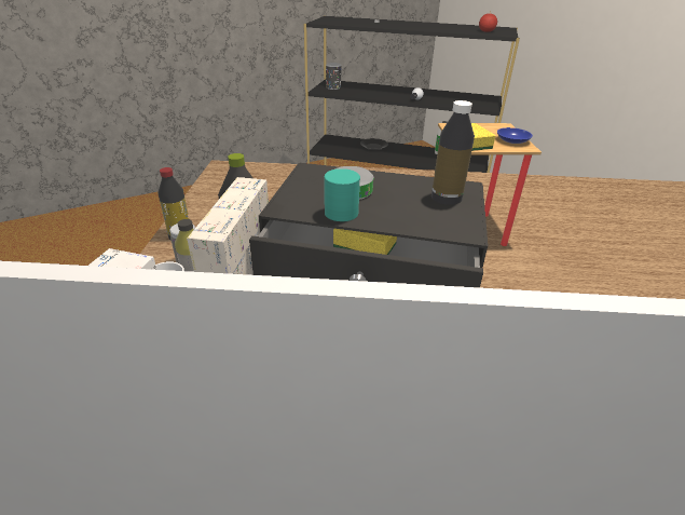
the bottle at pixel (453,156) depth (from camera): 30.5 inches.
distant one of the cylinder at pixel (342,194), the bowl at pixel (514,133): The bowl.
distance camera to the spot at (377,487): 19.4 inches.
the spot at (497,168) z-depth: 48.4 inches.
